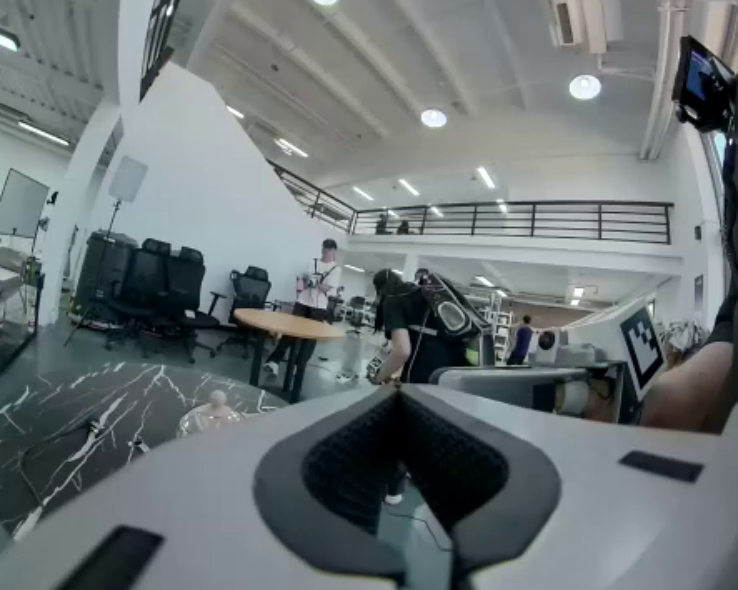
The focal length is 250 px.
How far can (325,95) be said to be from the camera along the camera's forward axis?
560.9 cm

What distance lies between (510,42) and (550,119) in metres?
2.053

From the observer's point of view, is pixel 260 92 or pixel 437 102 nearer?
pixel 437 102

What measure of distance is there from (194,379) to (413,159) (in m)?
6.917

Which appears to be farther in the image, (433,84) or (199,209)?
(433,84)

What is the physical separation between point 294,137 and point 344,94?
10.261ft

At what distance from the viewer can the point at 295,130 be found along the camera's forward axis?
24.200 feet

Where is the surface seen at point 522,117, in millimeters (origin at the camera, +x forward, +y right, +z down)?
(4289, 3494, -4059)

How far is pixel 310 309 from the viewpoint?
3571 millimetres

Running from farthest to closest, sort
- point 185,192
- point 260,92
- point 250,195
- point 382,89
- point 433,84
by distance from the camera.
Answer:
point 260,92 > point 382,89 > point 433,84 > point 250,195 > point 185,192

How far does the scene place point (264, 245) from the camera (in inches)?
169.48

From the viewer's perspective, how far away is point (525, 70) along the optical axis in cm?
317.2

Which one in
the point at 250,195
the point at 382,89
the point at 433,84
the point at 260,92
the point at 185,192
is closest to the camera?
the point at 185,192

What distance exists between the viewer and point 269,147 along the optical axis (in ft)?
26.283

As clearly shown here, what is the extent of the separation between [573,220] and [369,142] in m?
6.284

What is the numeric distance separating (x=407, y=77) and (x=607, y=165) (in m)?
4.821

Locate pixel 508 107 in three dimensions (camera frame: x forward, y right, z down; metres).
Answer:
(4.298, 3.180, -4.298)

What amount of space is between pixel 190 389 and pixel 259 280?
3116mm

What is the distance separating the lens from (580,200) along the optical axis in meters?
3.668

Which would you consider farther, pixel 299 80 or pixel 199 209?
pixel 299 80

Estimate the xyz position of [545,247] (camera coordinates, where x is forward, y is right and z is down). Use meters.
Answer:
(3.705, 3.074, -0.775)

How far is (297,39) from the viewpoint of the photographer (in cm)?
392.6

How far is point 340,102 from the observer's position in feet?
18.495
